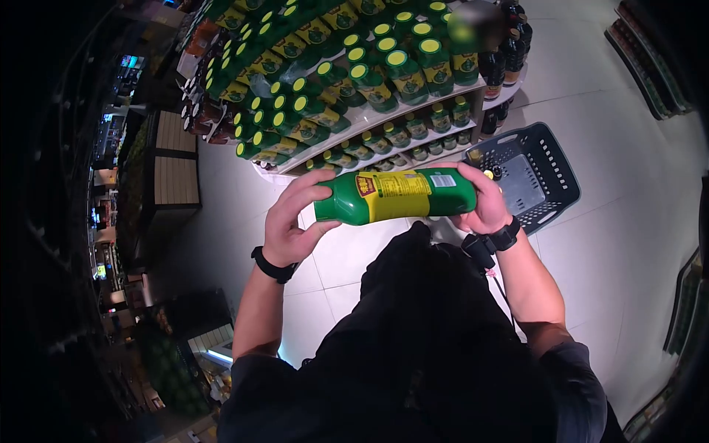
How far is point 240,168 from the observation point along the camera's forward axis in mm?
1861

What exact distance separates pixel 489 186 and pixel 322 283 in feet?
5.238

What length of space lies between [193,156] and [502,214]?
324.2 centimetres

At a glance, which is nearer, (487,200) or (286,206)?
(286,206)

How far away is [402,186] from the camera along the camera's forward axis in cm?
28.5

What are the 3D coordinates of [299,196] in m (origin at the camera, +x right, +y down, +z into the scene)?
(-0.081, -0.036, 0.245)

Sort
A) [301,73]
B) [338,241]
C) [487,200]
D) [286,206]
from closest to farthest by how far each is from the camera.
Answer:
[286,206]
[487,200]
[301,73]
[338,241]

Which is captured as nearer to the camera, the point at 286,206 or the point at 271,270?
the point at 286,206

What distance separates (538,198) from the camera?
1117mm

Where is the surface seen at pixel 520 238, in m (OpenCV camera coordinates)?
(0.241, 0.017, 0.313)

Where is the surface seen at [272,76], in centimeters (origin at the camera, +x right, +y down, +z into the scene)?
(-30.6, -46.6, 53.2)

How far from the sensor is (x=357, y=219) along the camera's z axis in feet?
0.880

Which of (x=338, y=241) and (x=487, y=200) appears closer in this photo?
(x=487, y=200)

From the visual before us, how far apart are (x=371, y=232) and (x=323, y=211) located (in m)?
1.248

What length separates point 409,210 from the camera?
0.284 m

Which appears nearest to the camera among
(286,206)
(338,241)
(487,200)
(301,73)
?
(286,206)

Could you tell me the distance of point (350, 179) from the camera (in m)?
0.275

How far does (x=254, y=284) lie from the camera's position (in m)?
0.314

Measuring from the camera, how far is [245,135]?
0.606 meters

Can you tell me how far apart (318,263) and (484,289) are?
1.482 meters

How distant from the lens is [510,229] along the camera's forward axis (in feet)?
1.034

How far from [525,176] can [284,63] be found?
136.9 centimetres

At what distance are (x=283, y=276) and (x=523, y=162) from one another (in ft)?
4.711
